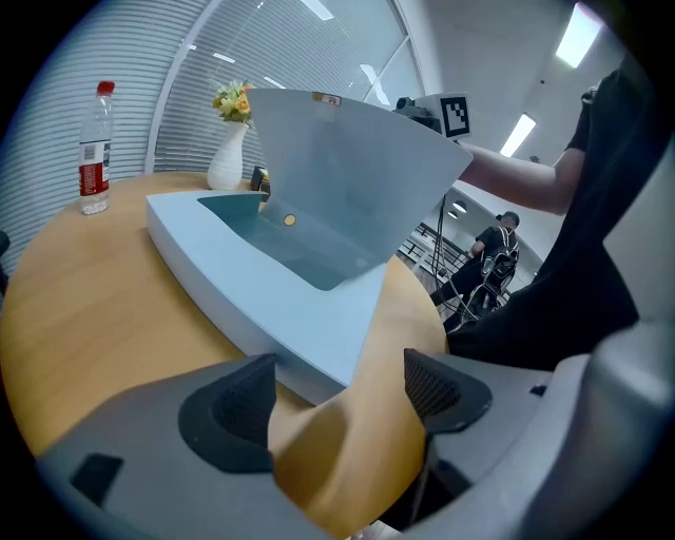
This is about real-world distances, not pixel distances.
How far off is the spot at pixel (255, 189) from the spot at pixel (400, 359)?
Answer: It comes to 61.2 centimeters.
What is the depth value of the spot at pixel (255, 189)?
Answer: 47.2 centimeters, roughly.
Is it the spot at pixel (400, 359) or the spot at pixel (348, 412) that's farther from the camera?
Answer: The spot at pixel (400, 359) is further away.
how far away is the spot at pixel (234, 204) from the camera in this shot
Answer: Roughly 24.3 centimeters from the viewpoint.
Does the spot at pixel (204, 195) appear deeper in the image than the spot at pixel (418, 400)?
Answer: Yes
